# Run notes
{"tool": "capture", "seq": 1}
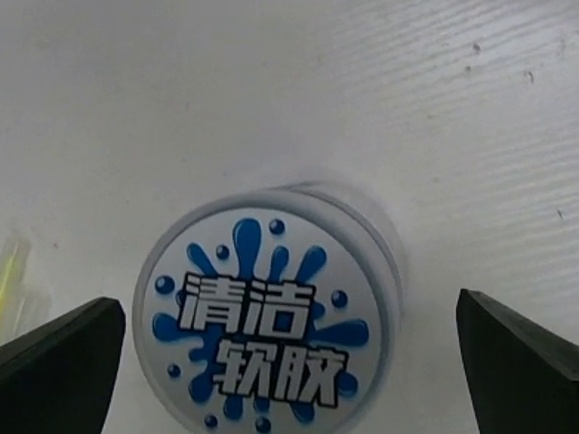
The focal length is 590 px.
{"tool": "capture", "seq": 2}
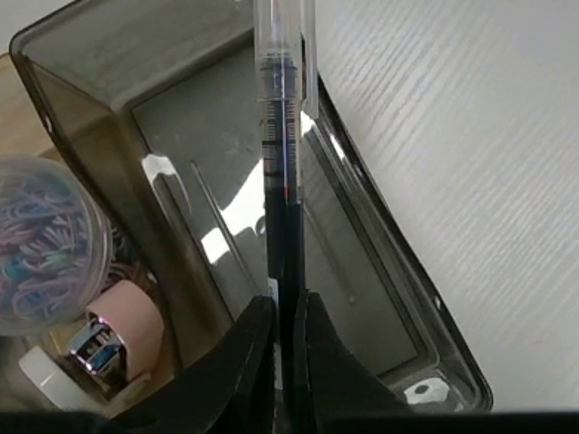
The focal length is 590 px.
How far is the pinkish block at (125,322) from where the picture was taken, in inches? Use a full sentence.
The estimated depth of the pinkish block at (125,322) from the camera is 7.3 inches.
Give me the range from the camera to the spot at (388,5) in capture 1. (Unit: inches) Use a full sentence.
The distance between the lens and the spot at (388,5) in capture 1 is 7.4 inches.
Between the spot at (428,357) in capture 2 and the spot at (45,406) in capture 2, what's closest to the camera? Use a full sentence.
From the camera's viewpoint, the closer of the spot at (428,357) in capture 2 and the spot at (45,406) in capture 2 is the spot at (45,406) in capture 2.
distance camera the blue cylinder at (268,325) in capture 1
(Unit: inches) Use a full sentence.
From where the picture was taken, the blue cylinder at (268,325) in capture 1 is about 5.3 inches away.
